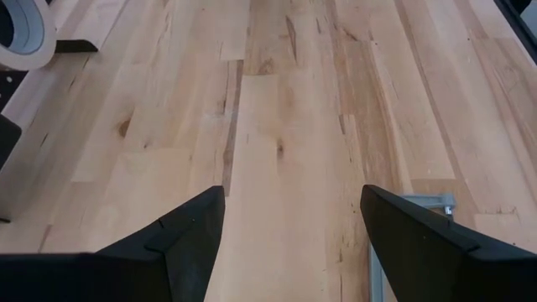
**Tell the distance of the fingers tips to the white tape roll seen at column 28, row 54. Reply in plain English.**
Distance from the fingertips to the white tape roll seen at column 28, row 54: 37.6 centimetres.

